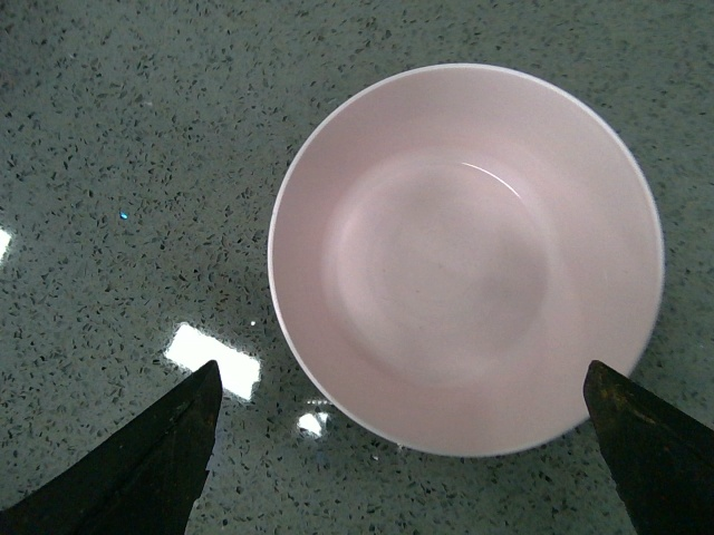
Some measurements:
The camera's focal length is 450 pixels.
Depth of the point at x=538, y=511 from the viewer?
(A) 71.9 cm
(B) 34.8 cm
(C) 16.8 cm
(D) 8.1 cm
(C) 16.8 cm
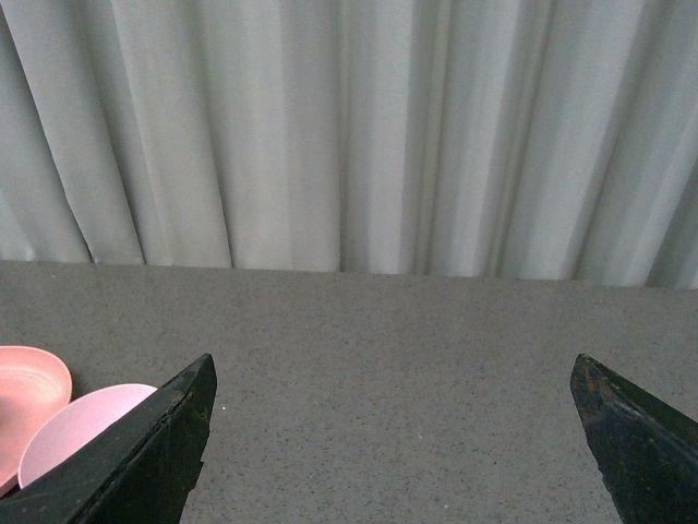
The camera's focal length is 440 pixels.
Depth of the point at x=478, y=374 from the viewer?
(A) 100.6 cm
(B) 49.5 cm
(B) 49.5 cm
